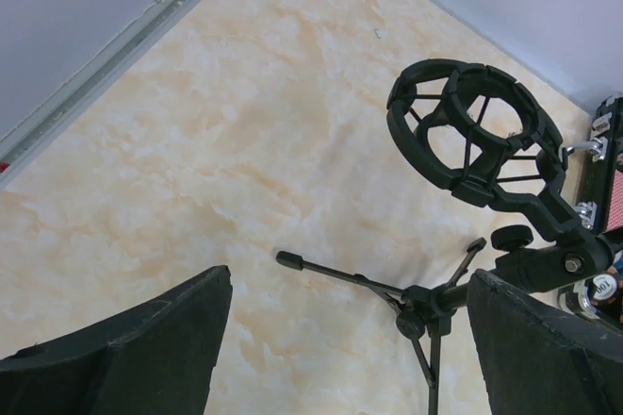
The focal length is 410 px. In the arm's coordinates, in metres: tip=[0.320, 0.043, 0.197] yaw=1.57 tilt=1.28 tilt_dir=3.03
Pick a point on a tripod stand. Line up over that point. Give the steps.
Tripod stand: pixel (425, 307)
Going straight down, the gripper lands at: (266, 338)
Error right in the picture ≈ 0.099 m
Error up in the picture ≈ 0.017 m
Picture right, in the arm's axes = (cos(yaw), sin(yaw)) = (cos(1.57), sin(1.57)) = (0.001, 1.000)
Picture up, in the arm's axes = (-sin(yaw), cos(yaw)) = (-1.000, 0.001)
Move = error right · picture right + error up · picture up = 0.099 · (0.001, 1.000) + 0.017 · (-1.000, 0.001) = (-0.017, 0.099) m
New position = tip + move = (0.320, 0.043) + (-0.017, 0.099) = (0.303, 0.142) m
Distance to move = √((-0.017)² + 0.099²) = 0.100 m
Lined up before moving (within 0.02 m)? 0.100 ≥ 0.02, so no
